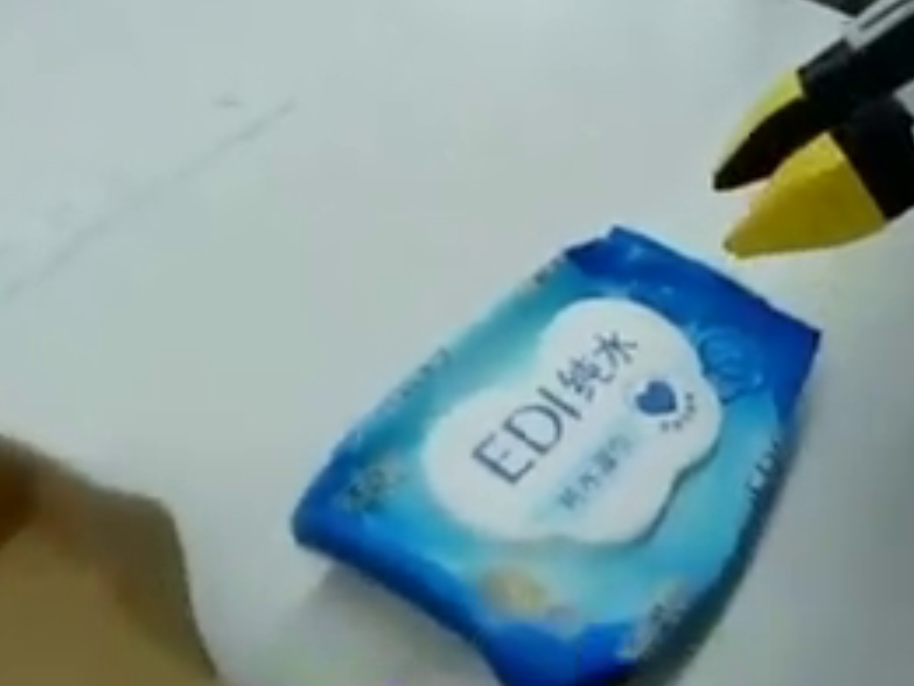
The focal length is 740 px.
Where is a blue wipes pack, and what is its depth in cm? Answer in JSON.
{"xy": [565, 474], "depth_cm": 22.3}
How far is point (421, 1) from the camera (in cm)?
53.1
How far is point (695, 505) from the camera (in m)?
0.223
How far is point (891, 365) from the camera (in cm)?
31.0
